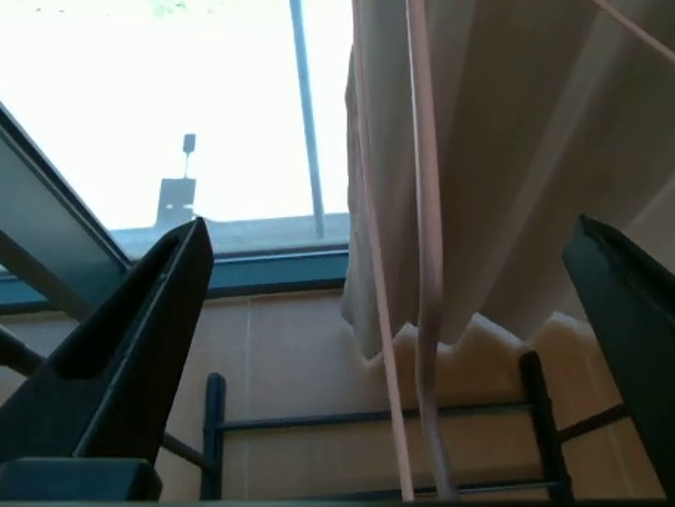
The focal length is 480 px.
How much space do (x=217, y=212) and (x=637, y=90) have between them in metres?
0.967

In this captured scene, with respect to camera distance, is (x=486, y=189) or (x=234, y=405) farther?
(x=234, y=405)

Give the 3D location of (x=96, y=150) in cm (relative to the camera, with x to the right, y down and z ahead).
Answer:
(-51.1, -22.1, 104.1)

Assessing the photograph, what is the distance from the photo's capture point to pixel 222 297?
4.240 feet

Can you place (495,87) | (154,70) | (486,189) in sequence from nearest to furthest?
(495,87) < (486,189) < (154,70)

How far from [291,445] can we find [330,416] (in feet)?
0.350

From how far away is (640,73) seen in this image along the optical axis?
54.9cm

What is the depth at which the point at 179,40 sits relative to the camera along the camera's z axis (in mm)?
828

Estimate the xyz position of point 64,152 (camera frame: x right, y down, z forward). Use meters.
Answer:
(-0.578, -0.214, 1.038)

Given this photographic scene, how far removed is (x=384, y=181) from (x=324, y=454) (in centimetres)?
70.3

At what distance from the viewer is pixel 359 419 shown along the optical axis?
3.618ft

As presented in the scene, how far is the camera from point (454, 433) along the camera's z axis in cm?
107.7

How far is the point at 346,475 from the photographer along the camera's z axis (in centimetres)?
104.8

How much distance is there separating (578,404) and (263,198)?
0.907 metres

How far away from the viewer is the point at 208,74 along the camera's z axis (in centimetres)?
89.4

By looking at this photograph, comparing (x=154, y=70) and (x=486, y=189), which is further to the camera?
(x=154, y=70)

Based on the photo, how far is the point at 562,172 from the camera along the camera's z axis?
28.45 inches

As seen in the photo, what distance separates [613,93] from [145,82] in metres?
0.780

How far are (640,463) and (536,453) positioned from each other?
0.222 metres

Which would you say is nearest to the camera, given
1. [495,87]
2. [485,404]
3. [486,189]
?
[495,87]

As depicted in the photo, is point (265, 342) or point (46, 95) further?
point (265, 342)

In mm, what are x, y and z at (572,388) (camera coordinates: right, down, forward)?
(563, 321, 1119)

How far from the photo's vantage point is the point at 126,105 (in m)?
0.946
